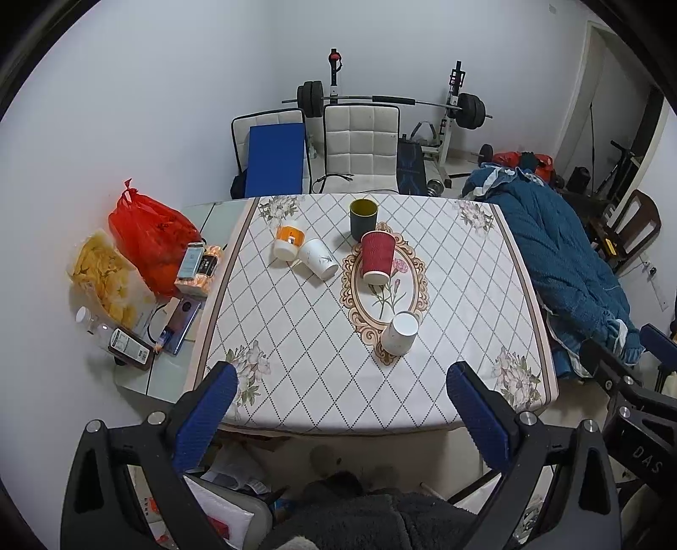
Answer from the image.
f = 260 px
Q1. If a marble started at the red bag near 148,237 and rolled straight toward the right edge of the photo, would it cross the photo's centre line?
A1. yes

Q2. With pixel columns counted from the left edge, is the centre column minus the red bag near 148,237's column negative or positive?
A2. positive

